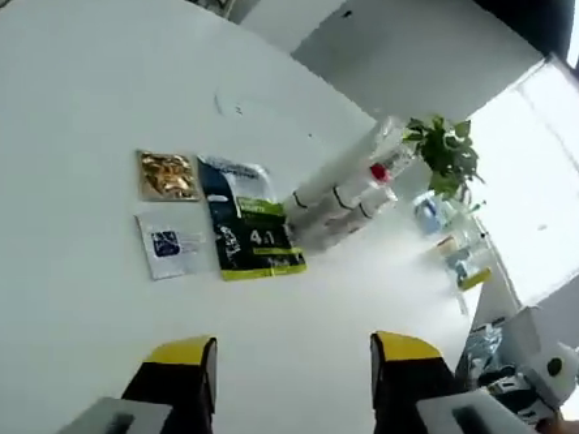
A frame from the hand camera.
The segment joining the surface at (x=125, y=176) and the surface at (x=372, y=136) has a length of 24.5 cm.
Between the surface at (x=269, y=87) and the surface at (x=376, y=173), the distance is 39.0 cm.
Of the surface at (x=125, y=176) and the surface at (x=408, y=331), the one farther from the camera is the surface at (x=408, y=331).
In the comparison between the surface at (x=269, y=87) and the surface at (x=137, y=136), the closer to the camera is the surface at (x=137, y=136).
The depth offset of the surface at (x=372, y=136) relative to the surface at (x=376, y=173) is -4.7 cm.
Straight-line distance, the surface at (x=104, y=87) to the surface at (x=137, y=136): 8.8 cm.
